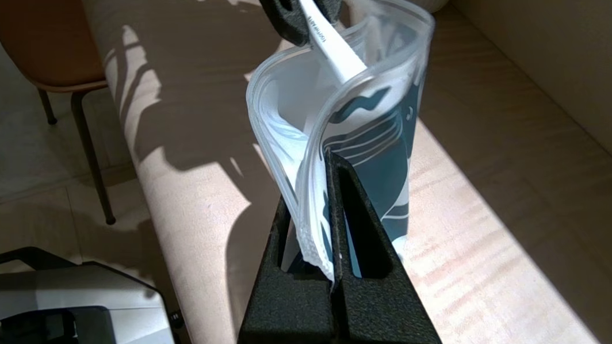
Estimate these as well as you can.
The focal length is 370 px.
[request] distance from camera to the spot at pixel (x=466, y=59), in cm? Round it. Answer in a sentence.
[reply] The spot at pixel (x=466, y=59) sits about 37cm away.
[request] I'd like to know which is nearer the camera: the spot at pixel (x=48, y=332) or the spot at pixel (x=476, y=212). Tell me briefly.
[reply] the spot at pixel (x=476, y=212)
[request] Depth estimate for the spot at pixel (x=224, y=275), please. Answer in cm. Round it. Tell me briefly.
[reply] 21cm from the camera.
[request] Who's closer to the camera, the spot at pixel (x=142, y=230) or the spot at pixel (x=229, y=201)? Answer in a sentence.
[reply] The spot at pixel (x=229, y=201) is in front.
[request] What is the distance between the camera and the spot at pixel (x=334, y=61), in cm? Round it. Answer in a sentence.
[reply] I'd estimate 12cm.
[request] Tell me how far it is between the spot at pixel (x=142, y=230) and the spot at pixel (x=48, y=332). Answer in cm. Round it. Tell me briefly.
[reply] 38cm or so.
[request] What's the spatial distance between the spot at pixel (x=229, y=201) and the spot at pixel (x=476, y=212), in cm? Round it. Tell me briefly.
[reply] Approximately 17cm.
